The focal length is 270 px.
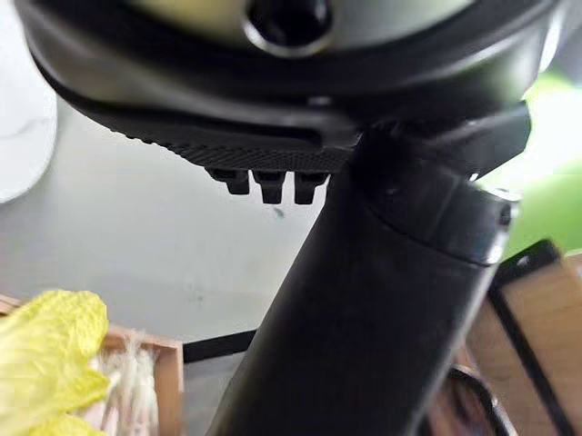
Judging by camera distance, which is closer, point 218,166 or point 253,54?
point 253,54

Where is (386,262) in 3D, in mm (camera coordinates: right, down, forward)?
(18, 7, 61)

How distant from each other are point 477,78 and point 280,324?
0.208 feet

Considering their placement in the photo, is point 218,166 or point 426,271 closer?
point 426,271

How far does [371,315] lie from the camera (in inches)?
2.42

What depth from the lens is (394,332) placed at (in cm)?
6.2

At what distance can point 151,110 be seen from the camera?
5.5 centimetres

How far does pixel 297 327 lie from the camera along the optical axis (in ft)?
0.209

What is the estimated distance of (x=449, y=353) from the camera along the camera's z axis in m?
0.064

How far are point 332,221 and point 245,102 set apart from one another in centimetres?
3.1

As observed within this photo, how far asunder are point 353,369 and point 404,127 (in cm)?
5.5

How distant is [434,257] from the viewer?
6.1cm

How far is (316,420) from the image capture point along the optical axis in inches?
2.52

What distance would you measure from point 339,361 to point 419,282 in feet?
0.085

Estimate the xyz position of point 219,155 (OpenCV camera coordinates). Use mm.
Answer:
(-23, -21, 75)

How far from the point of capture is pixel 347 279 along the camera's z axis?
0.061 m
